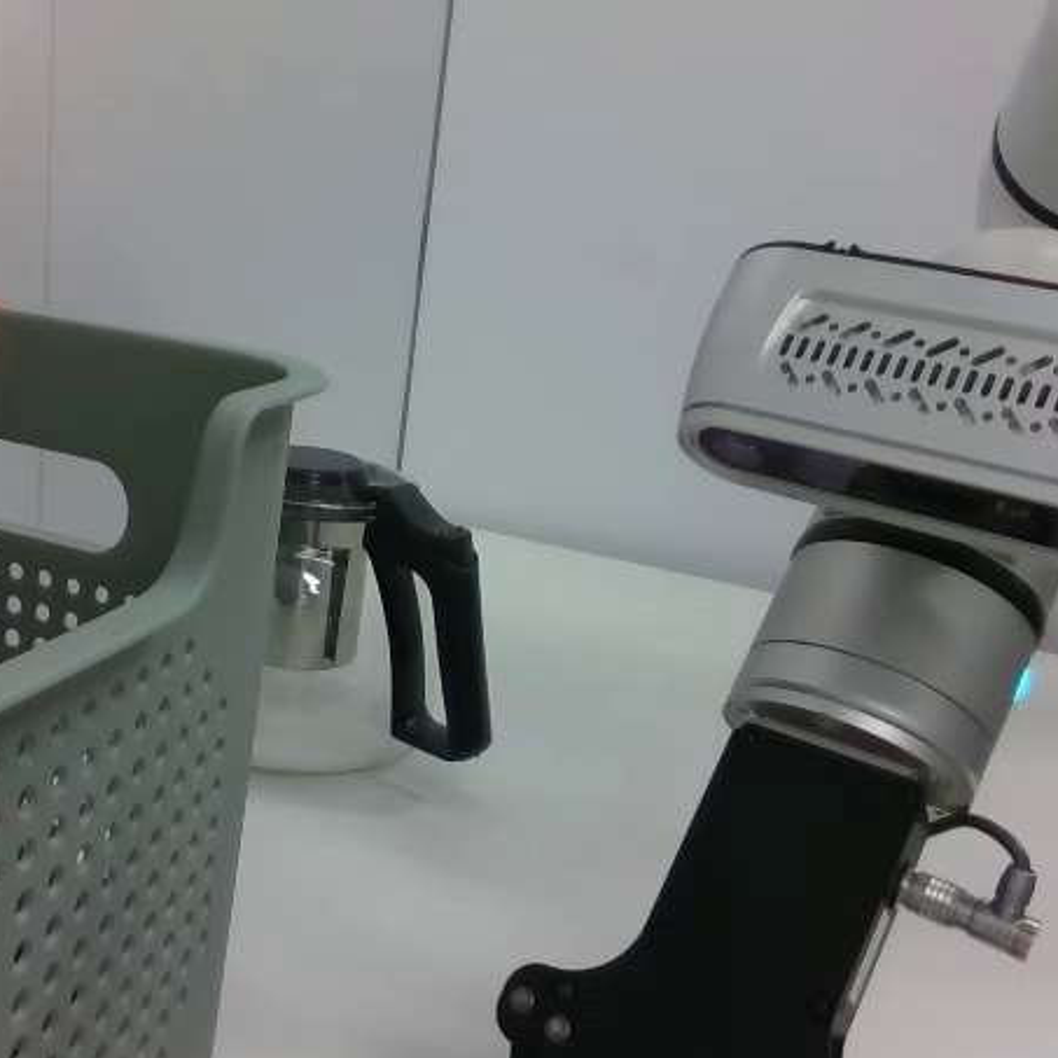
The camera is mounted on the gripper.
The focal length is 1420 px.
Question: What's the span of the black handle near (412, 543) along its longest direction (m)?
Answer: 0.107 m

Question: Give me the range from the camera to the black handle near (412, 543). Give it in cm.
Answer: 53.2 cm

